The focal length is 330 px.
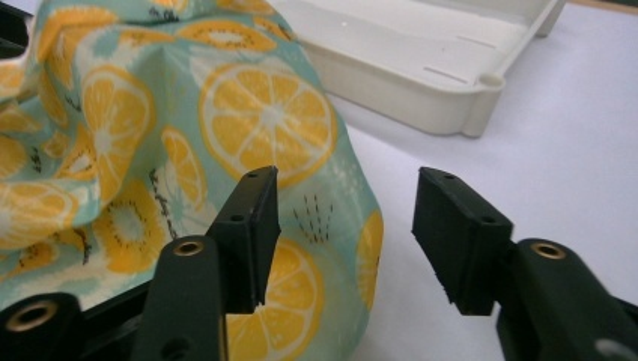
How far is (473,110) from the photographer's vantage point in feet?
0.626

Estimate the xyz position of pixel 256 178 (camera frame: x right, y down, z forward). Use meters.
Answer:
(-0.017, -0.001, 0.093)

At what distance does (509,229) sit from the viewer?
71 mm

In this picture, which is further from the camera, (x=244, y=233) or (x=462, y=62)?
(x=462, y=62)

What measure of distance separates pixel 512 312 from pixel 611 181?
6.68 inches

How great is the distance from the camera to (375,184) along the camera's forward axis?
0.188m

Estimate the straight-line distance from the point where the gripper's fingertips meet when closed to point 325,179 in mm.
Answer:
14

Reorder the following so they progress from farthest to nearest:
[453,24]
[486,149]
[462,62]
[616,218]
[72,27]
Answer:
[453,24]
[462,62]
[486,149]
[616,218]
[72,27]

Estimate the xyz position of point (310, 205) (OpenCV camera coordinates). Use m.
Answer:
(-0.002, 0.009, 0.118)

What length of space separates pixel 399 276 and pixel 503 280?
3.27 inches

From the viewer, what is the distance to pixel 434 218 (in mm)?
92

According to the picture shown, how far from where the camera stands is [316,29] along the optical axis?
31.2 cm

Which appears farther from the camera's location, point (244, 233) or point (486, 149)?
point (486, 149)

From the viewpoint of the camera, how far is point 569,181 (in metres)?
0.183

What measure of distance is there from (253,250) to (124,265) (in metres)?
0.118

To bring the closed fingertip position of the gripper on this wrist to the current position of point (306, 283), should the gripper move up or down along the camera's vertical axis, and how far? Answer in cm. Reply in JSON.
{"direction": "down", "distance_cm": 3.2}

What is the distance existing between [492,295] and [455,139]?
0.150m

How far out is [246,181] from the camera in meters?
0.092

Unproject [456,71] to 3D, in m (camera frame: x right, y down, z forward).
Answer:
(0.109, -0.086, 0.254)

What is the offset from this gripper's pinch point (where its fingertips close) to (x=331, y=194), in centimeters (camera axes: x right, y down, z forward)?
(-0.4, -0.3, 1.4)

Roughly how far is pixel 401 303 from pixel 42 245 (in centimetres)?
17.5

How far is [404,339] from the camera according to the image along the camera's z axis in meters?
0.135

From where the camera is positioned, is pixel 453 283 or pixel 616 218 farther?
pixel 616 218

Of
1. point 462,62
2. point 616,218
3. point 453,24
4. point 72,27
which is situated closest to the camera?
point 72,27

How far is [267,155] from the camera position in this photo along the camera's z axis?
0.401 ft

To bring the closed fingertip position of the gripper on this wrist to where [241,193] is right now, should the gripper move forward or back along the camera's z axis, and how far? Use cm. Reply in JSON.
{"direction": "back", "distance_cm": 2.8}

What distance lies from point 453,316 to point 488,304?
7.1 centimetres
